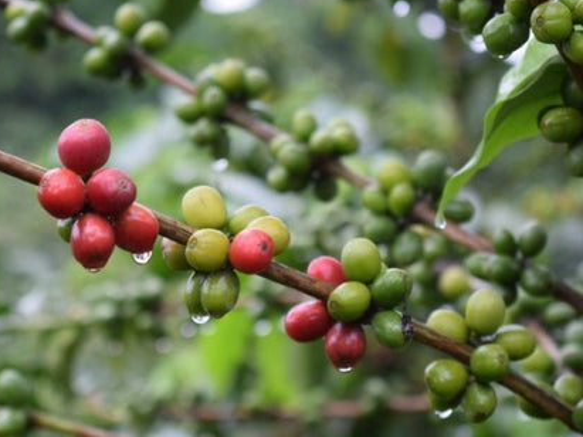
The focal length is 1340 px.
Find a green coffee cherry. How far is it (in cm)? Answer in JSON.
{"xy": [484, 311], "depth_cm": 40.3}
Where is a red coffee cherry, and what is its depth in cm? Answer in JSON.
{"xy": [92, 241], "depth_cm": 34.6}
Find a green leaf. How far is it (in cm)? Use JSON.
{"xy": [512, 111], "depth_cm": 42.3}
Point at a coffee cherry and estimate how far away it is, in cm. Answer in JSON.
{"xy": [84, 146], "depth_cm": 35.2}
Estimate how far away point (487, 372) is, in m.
0.386
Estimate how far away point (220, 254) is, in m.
0.365
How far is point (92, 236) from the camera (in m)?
0.347
